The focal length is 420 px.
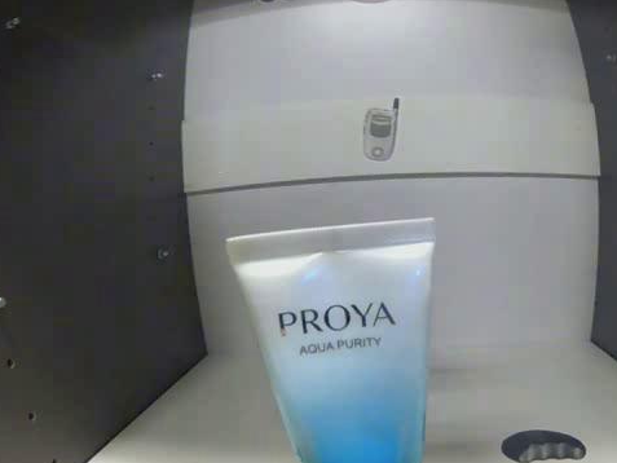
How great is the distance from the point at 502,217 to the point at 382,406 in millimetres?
263

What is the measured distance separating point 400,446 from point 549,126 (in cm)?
31.6

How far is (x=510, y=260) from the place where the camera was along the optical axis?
0.311m

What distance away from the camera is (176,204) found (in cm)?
34.8

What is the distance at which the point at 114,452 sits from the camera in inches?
7.76

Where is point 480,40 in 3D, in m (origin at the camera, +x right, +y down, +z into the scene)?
(0.137, -0.200, 0.316)

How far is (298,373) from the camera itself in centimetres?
9.8

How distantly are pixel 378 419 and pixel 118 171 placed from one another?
25.7 centimetres

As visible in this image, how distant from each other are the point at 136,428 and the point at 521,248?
32.2cm

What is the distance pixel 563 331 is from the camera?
0.302m

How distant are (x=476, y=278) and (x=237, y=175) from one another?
0.717ft

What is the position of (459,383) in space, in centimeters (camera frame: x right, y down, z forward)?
(10.1, 11.5, 25.4)

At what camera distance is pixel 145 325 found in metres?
0.285

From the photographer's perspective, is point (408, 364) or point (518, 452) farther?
point (518, 452)

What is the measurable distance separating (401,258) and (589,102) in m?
0.323

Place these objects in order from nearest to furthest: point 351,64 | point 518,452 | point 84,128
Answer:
point 518,452 → point 84,128 → point 351,64

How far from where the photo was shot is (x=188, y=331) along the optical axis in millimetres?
339

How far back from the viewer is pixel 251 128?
1.153 ft

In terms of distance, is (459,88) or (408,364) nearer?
(408,364)

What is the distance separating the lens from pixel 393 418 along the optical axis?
96 mm

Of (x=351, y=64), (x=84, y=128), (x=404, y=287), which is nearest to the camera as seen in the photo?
(x=404, y=287)

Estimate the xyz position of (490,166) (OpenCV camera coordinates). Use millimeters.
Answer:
(140, -64, 312)

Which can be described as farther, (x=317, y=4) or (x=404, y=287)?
(x=317, y=4)
